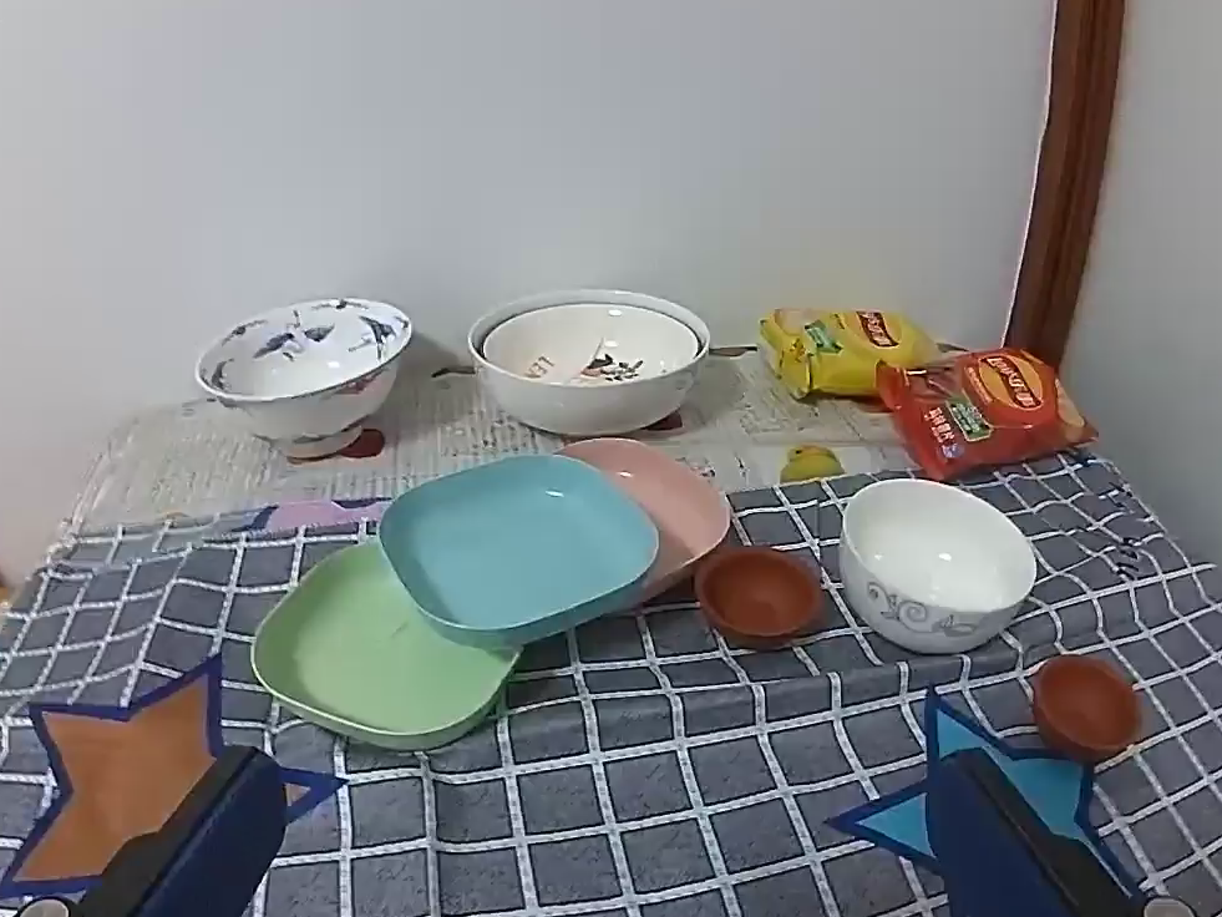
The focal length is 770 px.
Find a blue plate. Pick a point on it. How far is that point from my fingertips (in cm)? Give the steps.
Where the fingertips would meet: pixel (606, 737), depth ≈ 13.1 cm
Blue plate: pixel (512, 550), depth ≈ 45.0 cm
Forward = object depth - fingertip depth = 45.0 - 13.1 = 31.9 cm
Right of the fingertips ≈ -5.6 cm
Down from the fingertips ≈ -2.7 cm
Total distance = √(forward² + right² + down²) = √(31.9² + (-5.6)² + (-2.7)²) = 32.5 cm
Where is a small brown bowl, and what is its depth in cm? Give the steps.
Pixel: (755, 594)
Edge pixels: (697, 590), (819, 605)
Size in pixels = √((819 - 697)² + (605 - 590)²) = 123 px
Actual size ≈ 7.2 cm
Depth = focal length × actual size / size in pixels = 770 × 7.2 / 123 = 45.1 cm
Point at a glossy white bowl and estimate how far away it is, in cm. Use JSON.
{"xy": [934, 566], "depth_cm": 46.0}
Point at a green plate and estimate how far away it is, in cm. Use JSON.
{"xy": [346, 650], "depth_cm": 41.8}
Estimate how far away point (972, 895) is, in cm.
9.1
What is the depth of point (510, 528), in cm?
46.0
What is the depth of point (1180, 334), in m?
0.590
